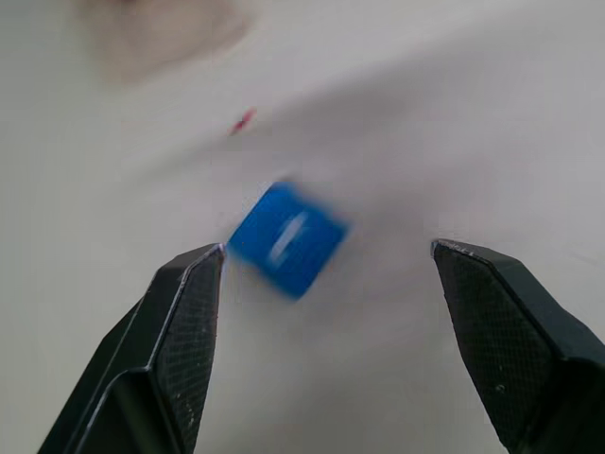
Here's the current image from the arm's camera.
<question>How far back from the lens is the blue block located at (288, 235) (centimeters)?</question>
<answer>12.7</answer>
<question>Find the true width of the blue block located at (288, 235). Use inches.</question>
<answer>1.2</answer>
